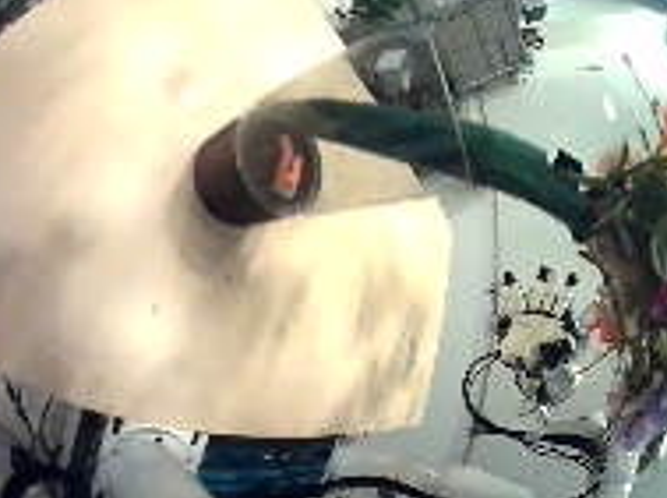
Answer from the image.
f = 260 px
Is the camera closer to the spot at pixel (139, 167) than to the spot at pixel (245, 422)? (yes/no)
Yes.
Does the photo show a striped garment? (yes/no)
No.
